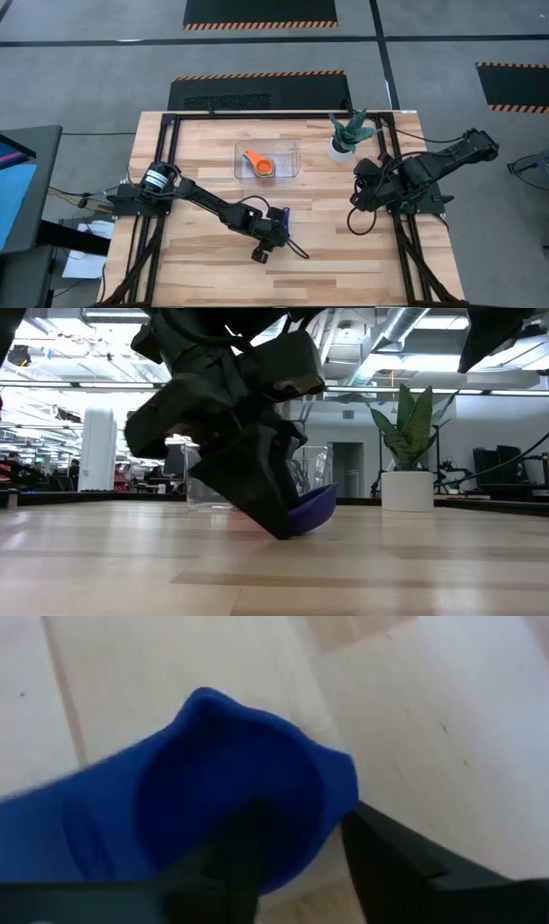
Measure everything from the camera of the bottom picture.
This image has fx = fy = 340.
> L/R offset to the blue measuring cup near (235,793) from the tips?
left: 20 mm
> In the gripper frame, what's the up/down move from the current aim to the blue measuring cup near (235,793)?
up: 12 mm
